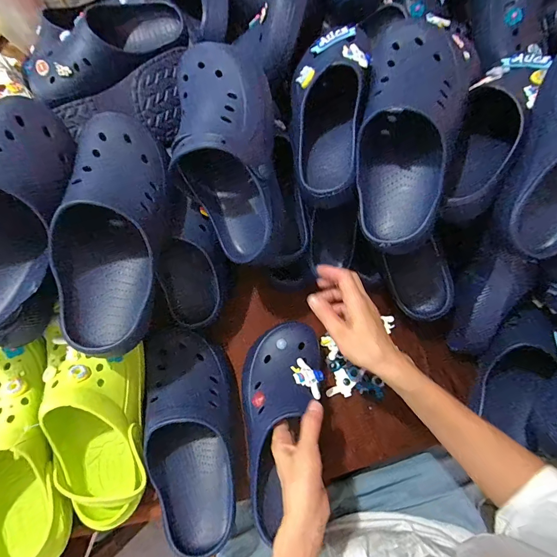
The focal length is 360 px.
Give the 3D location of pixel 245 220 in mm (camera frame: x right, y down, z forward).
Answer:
(-45, -79, 486)

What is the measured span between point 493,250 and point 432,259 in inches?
3.04

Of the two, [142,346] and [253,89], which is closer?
[253,89]

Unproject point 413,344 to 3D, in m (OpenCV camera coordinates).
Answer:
(0.223, 0.109, 0.585)

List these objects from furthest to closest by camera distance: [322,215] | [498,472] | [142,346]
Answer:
[322,215], [142,346], [498,472]

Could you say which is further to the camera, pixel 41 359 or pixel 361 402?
pixel 361 402

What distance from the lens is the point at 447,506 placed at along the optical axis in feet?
1.85

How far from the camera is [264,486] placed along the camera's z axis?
0.46 metres

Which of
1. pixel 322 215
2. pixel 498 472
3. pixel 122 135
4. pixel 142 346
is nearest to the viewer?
pixel 498 472

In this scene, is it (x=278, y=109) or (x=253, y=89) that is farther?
(x=278, y=109)

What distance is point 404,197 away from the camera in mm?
448

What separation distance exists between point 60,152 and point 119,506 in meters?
0.45

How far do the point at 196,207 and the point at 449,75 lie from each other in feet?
1.17

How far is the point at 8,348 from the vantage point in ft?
1.49

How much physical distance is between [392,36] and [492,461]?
513 mm

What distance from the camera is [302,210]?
529 mm

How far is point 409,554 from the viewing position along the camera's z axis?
0.45 m

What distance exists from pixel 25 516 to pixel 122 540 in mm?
514

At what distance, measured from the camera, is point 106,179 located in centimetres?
40.8

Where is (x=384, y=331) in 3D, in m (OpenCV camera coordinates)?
(0.120, 0.061, 0.405)

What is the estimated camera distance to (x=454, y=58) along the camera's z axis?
1.403 feet

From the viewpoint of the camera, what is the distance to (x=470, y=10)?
695mm

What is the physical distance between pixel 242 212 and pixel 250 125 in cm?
11.2
